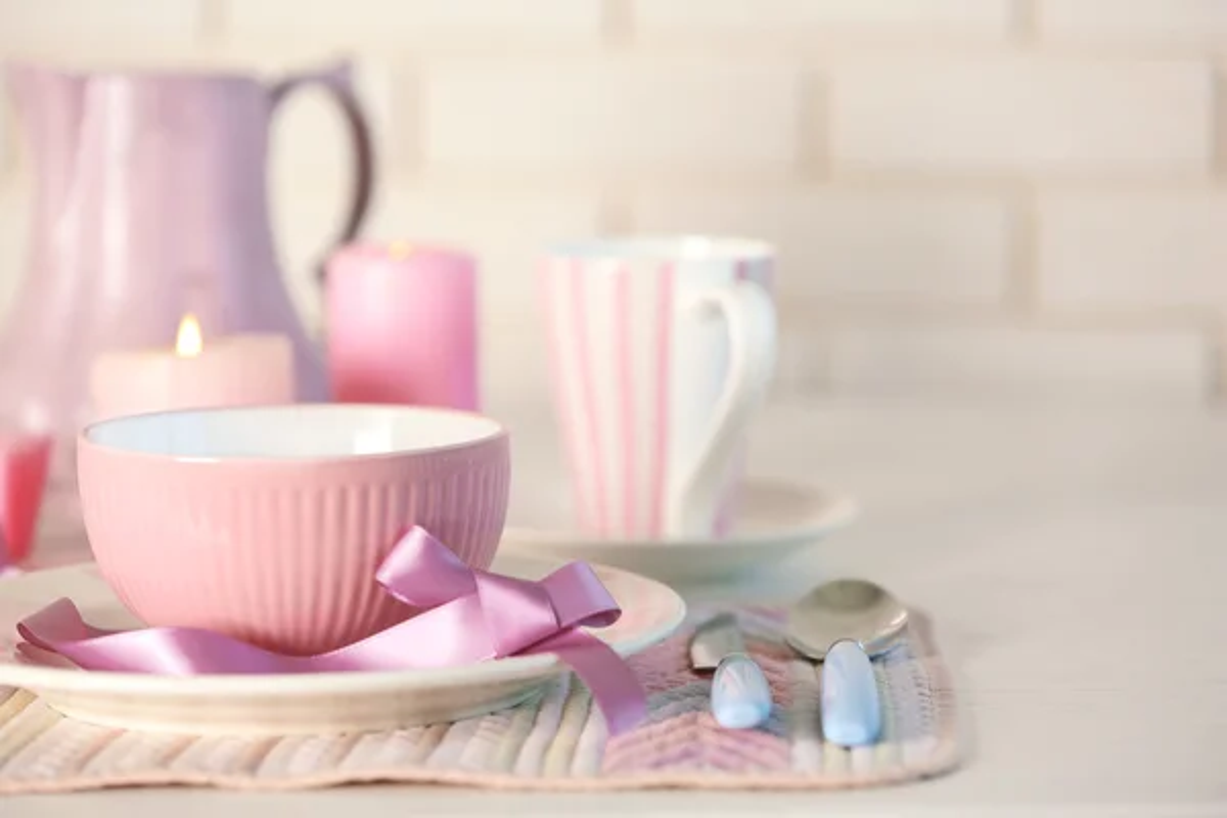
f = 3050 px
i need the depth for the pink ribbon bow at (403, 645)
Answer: About 94.7 centimeters
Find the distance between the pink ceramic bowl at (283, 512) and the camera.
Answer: About 94.8 centimeters
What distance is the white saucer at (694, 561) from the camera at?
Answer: About 113.7 centimeters
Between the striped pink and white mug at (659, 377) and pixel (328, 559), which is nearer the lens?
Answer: Pixel (328, 559)
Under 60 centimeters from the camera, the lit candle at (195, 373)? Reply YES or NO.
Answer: NO
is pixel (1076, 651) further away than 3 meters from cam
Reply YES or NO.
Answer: NO
